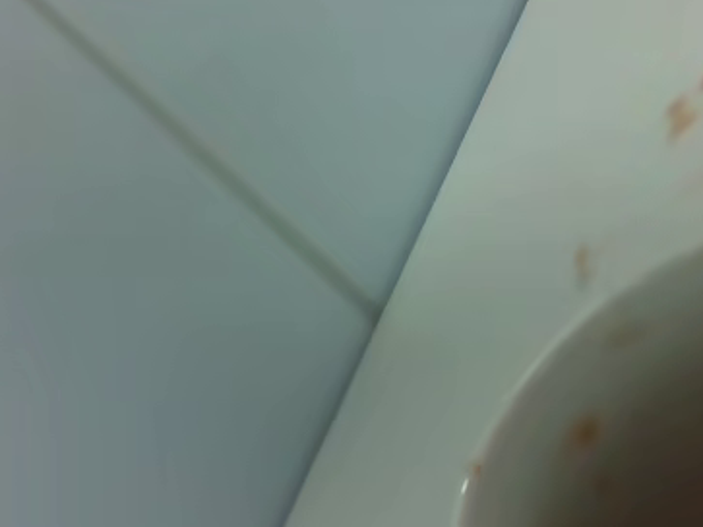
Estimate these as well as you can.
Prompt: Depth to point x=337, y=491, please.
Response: 452 mm.

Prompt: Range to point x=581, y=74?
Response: 551 mm.

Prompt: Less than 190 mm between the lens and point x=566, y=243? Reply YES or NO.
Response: NO.

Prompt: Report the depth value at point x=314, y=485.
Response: 469 mm.

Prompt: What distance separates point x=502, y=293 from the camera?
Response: 460 mm.

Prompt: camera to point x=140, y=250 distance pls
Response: 465 mm.

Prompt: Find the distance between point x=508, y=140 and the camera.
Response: 565 mm.

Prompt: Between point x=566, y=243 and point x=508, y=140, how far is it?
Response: 127 mm.

